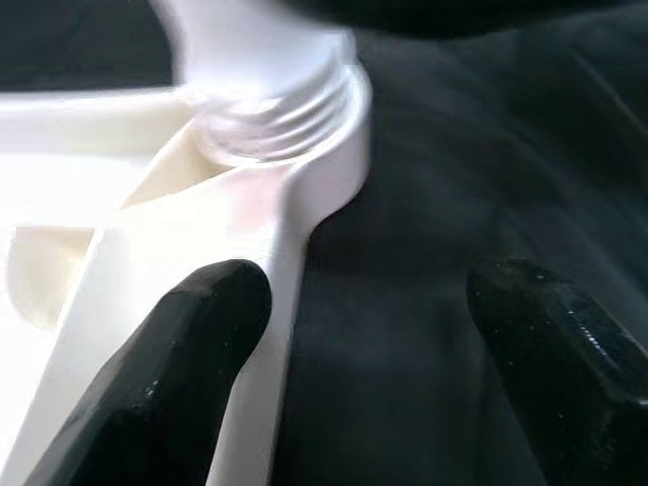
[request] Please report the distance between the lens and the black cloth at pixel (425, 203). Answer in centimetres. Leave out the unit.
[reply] 14.6
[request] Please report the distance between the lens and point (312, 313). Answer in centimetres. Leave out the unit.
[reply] 12.8
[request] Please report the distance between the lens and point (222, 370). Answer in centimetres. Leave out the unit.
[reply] 7.4
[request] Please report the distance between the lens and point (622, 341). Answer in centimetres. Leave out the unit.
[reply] 6.2
